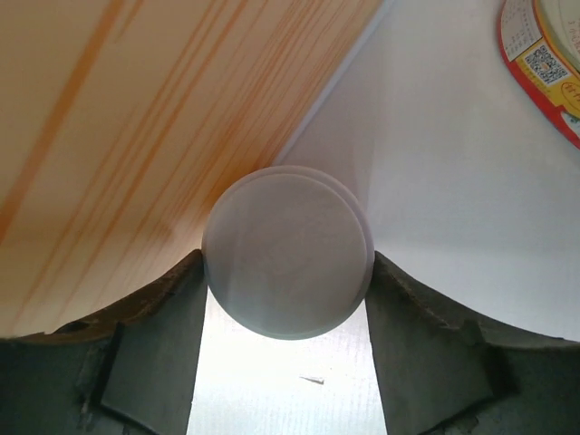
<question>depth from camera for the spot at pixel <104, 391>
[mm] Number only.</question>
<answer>61</answer>
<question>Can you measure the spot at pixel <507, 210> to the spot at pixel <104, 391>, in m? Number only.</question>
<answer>0.195</answer>
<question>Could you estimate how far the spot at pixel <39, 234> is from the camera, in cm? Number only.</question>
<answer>6.7</answer>
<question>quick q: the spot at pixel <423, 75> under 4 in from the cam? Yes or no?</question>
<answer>No</answer>
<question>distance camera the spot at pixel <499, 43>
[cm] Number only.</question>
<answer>17.6</answer>
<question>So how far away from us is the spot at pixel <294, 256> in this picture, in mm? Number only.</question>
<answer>130</answer>
